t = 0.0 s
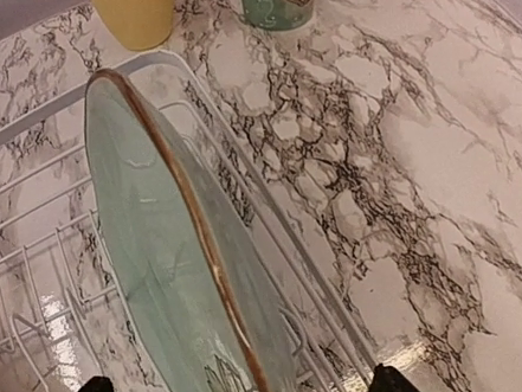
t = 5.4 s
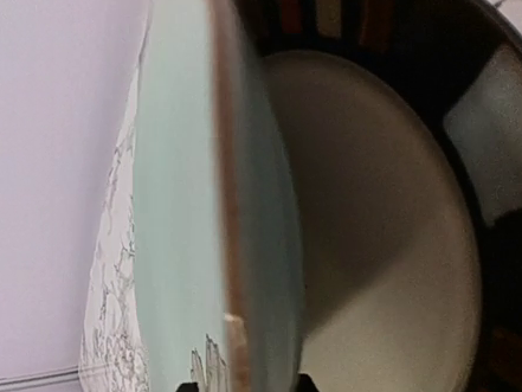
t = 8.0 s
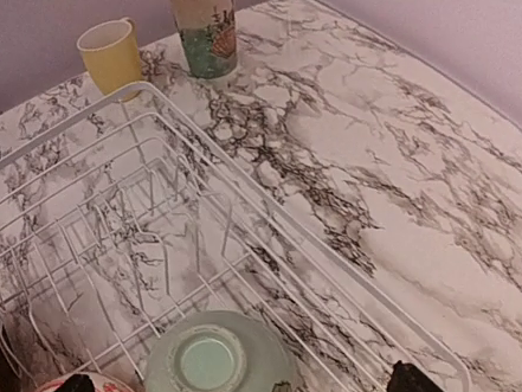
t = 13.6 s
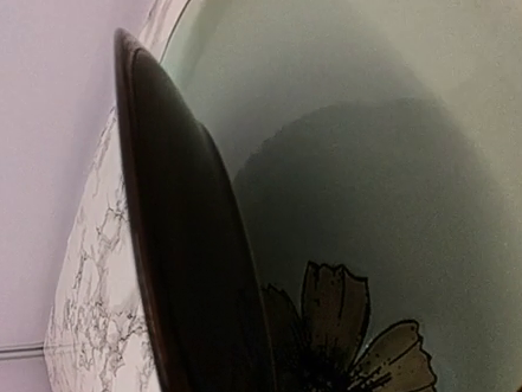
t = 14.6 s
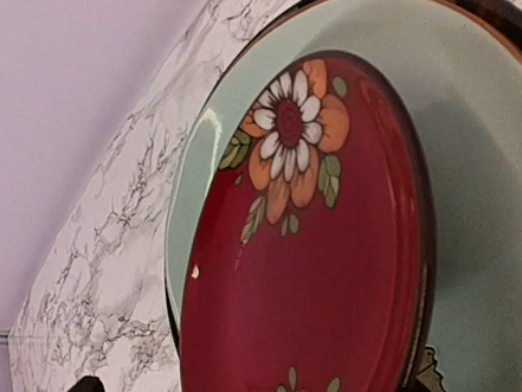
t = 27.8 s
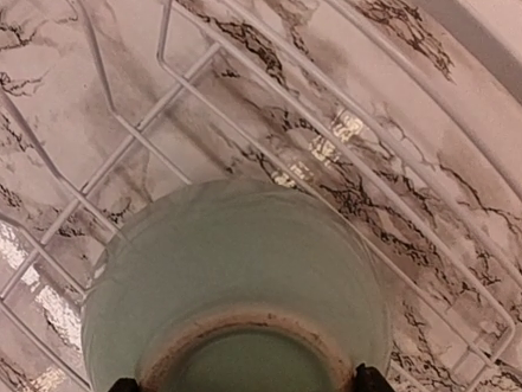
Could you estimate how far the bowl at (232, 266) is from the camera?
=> Approx. 0.105 m
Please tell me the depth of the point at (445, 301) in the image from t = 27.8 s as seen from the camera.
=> Approx. 0.186 m
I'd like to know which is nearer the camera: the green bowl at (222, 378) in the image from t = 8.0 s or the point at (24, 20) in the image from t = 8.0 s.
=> The green bowl at (222, 378) in the image from t = 8.0 s
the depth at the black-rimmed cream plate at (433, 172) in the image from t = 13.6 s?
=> Approx. 0.093 m
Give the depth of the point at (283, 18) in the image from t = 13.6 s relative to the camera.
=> Approx. 0.130 m
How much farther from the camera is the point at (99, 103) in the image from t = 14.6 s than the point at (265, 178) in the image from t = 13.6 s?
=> 0.266 m
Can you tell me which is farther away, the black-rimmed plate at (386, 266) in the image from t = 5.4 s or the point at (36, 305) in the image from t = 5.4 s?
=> The point at (36, 305) in the image from t = 5.4 s
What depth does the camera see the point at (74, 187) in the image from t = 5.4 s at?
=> Approx. 0.454 m
